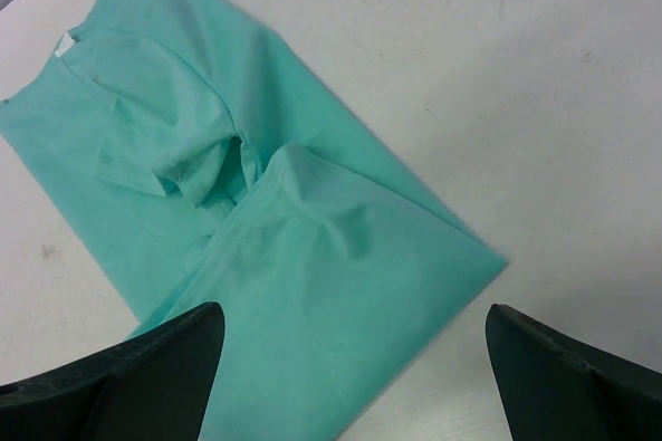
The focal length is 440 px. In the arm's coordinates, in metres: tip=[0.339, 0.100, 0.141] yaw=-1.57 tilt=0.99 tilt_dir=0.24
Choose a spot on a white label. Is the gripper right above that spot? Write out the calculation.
White label: at (65, 41)
Spot straight below the gripper: (421, 298)
Error right in the picture ~ -0.328 m
Error up in the picture ~ 0.229 m
Picture right, in the arm's axes = (cos(yaw), sin(yaw)) = (cos(-1.57), sin(-1.57)) = (0.001, -1.000)
Picture up, in the arm's axes = (-sin(yaw), cos(yaw)) = (1.000, 0.001)
Move = error right * picture right + error up * picture up = -0.328 * (0.001, -1.000) + 0.229 * (1.000, 0.001) = (0.229, 0.328) m
Target = tip + move = (0.339, 0.100) + (0.229, 0.328) = (0.568, 0.428) m
Length of the move = sqrt(0.229**2 + 0.328**2) = 0.400 m
Lined up (within 0.02 m)? 0.400 >= 0.02, so no
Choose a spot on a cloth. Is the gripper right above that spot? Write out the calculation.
Cloth: at (212, 174)
Spot straight below the gripper: (421, 298)
Error right in the picture ~ -0.143 m
Error up in the picture ~ 0.085 m
Picture right, in the arm's axes = (cos(yaw), sin(yaw)) = (cos(-1.57), sin(-1.57)) = (0.001, -1.000)
Picture up, in the arm's axes = (-sin(yaw), cos(yaw)) = (1.000, 0.001)
Move = error right * picture right + error up * picture up = -0.143 * (0.001, -1.000) + 0.085 * (1.000, 0.001) = (0.085, 0.143) m
Target = tip + move = (0.339, 0.100) + (0.085, 0.143) = (0.424, 0.243) m
Length of the move = sqrt(0.085**2 + 0.143**2) = 0.166 m
Lined up (within 0.02 m)? 0.166 >= 0.02, so no
